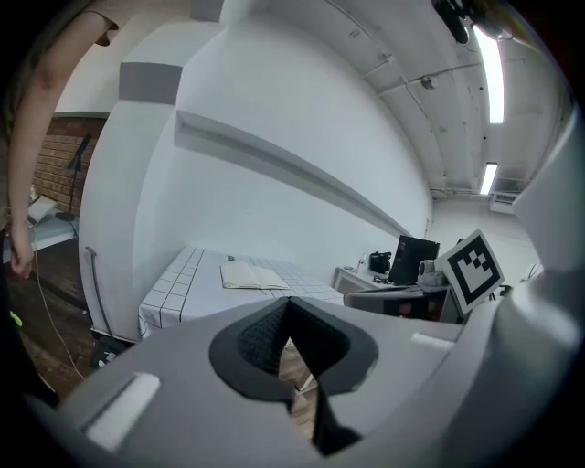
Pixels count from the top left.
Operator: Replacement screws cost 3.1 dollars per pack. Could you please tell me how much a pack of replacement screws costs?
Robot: 3.1 dollars per pack
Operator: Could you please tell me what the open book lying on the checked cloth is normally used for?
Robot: It is normally used for reading or for writing notes.
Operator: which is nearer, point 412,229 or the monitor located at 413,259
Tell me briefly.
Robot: That would be the monitor located at 413,259.
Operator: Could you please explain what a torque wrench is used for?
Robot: A torque wrench is used to tighten bolts or nuts to a specific torque.
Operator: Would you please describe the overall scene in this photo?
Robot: This is a wide, fisheye view of an indoor room with white walls, seen past a gripper in the foreground. A table with a white cloth marked by dark grid lines stands by the wall, with office equipment further back on the right. A person's arm is visible on the left, near an opening that shows a brick wall.
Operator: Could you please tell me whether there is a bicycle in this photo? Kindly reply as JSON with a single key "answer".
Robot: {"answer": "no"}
